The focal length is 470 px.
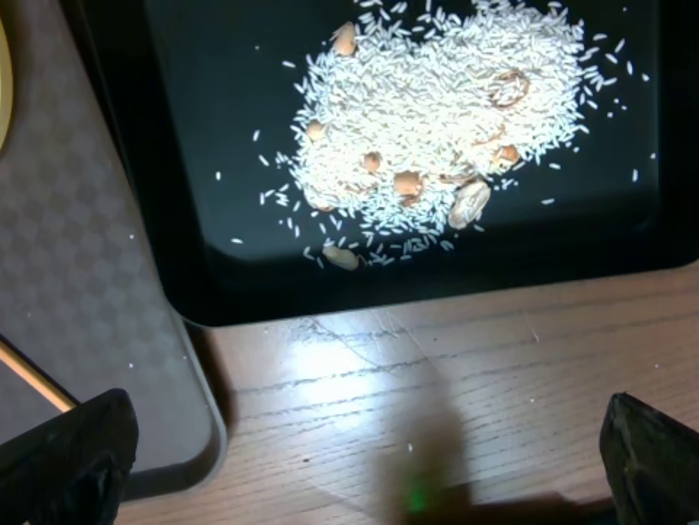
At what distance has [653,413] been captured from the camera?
0.263ft

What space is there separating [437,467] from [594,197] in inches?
7.54

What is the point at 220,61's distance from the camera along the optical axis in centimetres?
24.4

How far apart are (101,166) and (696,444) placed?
28.6cm

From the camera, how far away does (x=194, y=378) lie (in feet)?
0.98

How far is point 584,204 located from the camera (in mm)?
247

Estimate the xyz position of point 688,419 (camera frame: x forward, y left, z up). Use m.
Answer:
(0.279, -0.206, -0.095)

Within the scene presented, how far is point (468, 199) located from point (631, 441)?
17.9cm

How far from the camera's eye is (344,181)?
0.25m

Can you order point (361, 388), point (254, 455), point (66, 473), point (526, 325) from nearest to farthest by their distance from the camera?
point (66, 473) < point (526, 325) < point (361, 388) < point (254, 455)

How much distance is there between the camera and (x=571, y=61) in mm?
227

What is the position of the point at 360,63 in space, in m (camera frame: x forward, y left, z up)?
(0.237, -0.006, 0.100)

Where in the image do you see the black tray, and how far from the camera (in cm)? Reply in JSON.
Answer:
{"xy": [194, 277], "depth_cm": 26.4}

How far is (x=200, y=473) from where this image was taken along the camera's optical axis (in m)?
0.31

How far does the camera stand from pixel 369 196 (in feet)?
0.83

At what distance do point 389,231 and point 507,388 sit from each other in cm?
12.2

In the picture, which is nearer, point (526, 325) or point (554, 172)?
point (554, 172)
